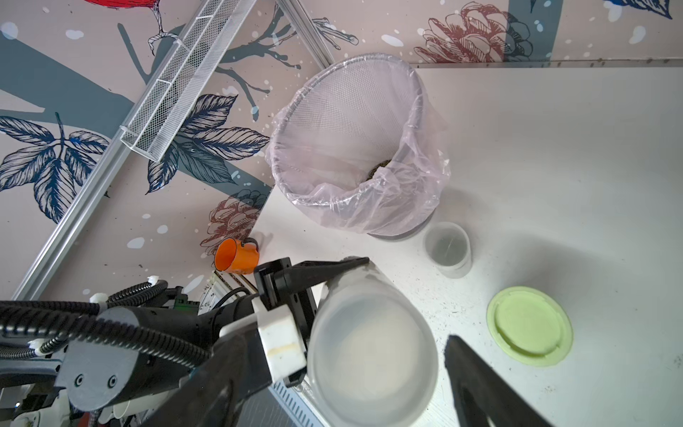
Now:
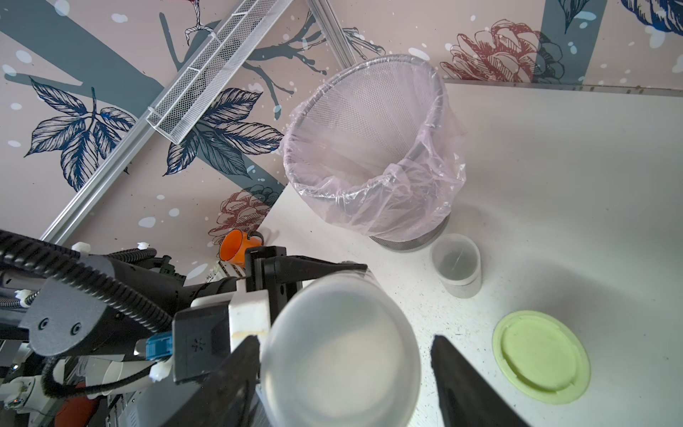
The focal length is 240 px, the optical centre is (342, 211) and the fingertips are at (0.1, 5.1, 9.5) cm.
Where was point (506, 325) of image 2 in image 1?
[497, 302]
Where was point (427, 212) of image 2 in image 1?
[417, 206]
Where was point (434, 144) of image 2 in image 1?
[419, 144]
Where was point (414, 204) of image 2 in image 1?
[404, 199]
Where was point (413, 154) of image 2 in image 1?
[400, 156]
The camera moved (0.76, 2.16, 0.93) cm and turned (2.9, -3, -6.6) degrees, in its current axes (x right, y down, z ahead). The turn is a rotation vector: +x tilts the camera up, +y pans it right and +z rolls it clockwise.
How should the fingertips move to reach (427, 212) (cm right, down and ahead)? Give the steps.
Match in image 1: (417, 206)
Lens distortion: small
Without the rotation = (417, 206) rotated by (-2.9, 3, 6.6) degrees = (430, 228)
Disparity in y = 228 - 212 = 16 px
Pixels from centre = 228 - 211 = 17 px
Depth = (focal length · move down - pixels from centre · move ahead) / disparity = (240 · 2.16 - 17 · 0.93) / 16 = (518.4 - 15.81) / 16 = 502.59 / 16 = 31.4 cm
Right of the camera = (x - centre x) · depth / focal length = (427 - 342) · 31.4 / 240 = 11.1 cm
Down from the camera = (y - centre y) · depth / focal length = (212 - 211) · 31.4 / 240 = 0.1 cm
Offset = (right, down, depth) - fingertips = (11.1, 0.1, 31.4) - (0.1, 5.1, 9.5) = (11.0, -5.0, 21.9) cm
Between the fingers? no
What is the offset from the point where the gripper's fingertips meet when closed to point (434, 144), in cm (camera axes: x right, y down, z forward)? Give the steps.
Match in image 1: (419, 144)
Lens distortion: small
Without the rotation = (419, 144) rotated by (-2.9, 3, 6.6) degrees = (439, 166)
Disparity in y = 166 - 144 = 22 px
Pixels from centre = 166 - 211 = -45 px
Depth = (focal length · move down - pixels from centre · move ahead) / disparity = (240 · 2.16 - (-45) · 0.93) / 22 = (518.4 - (-41.85)) / 22 = 560.25 / 22 = 25.5 cm
Right of the camera ≈ 9.8 cm
Down from the camera ≈ -6.6 cm
Offset = (right, down, depth) - fingertips = (9.8, -6.6, 25.5) - (0.1, 5.1, 9.5) = (9.7, -11.7, 16.0) cm
Between the fingers? no
